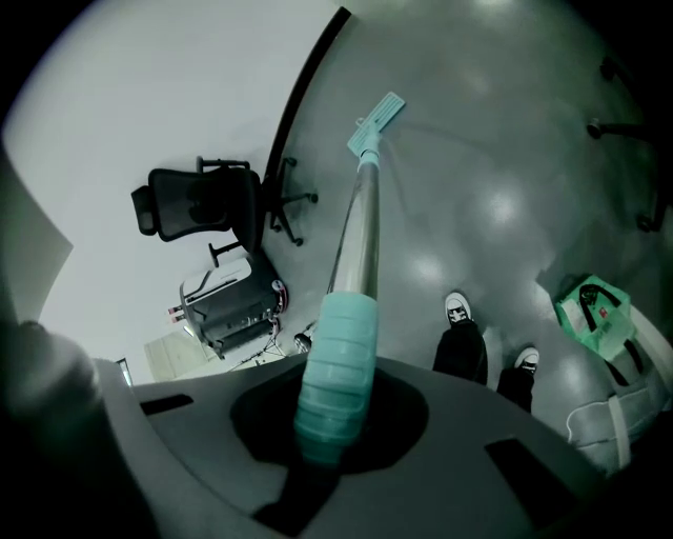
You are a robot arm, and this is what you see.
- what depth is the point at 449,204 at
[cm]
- 53 cm
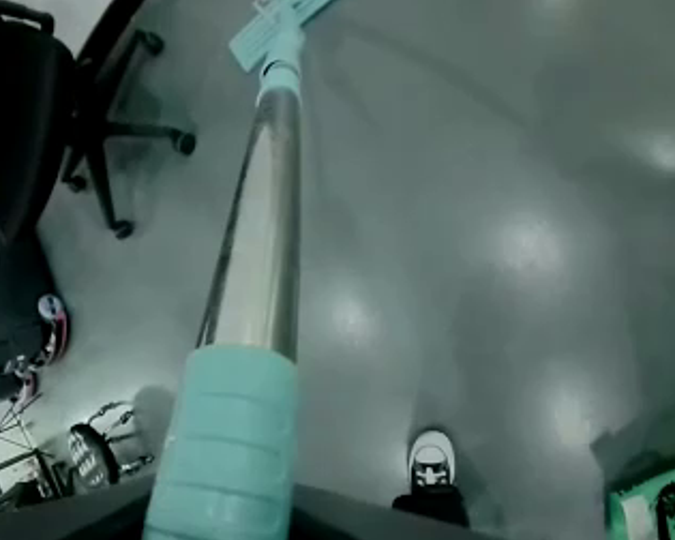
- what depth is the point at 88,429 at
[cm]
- 93 cm
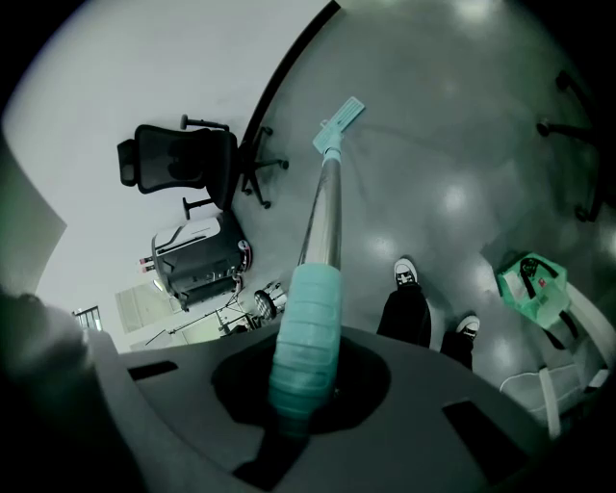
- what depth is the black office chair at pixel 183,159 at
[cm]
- 79 cm
